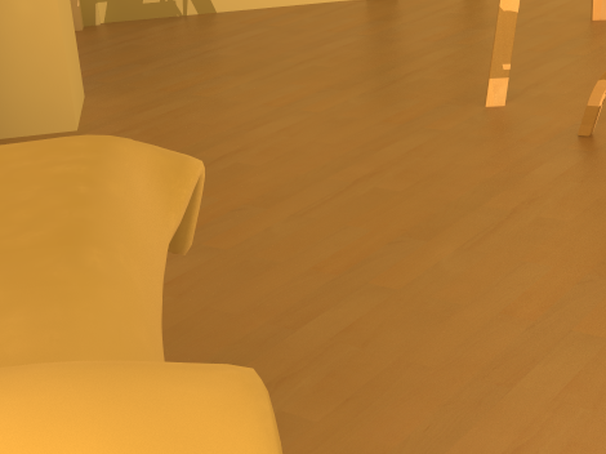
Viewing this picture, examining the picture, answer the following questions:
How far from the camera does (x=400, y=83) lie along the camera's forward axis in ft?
10.5

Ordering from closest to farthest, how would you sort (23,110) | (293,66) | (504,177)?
(504,177) → (23,110) → (293,66)

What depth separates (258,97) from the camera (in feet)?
10.4

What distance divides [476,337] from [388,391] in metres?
0.20

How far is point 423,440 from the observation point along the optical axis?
1.53 m

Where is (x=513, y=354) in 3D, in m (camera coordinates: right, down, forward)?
(0.32, 0.19, 1.72)

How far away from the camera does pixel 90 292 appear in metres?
1.05

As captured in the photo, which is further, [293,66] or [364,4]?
[364,4]

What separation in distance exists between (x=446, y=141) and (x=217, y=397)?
1.96 meters

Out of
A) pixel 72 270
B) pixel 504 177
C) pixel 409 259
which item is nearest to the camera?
pixel 72 270

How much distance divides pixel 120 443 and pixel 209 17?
3656 millimetres

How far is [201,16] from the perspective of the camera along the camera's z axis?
4307 mm

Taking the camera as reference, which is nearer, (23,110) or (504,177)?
(504,177)

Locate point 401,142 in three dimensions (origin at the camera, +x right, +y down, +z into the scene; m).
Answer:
(0.23, -0.20, 2.71)

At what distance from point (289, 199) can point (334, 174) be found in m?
0.16

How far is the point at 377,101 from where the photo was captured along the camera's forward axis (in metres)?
3.05

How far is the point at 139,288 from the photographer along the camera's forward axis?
1149mm

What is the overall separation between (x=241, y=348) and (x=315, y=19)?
8.07 ft

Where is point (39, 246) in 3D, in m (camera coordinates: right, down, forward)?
(-0.25, 0.02, 1.13)

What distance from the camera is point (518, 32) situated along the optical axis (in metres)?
3.67

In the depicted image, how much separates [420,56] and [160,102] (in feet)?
2.69

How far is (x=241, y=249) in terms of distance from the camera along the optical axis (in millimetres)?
2190

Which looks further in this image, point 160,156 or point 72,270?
point 160,156
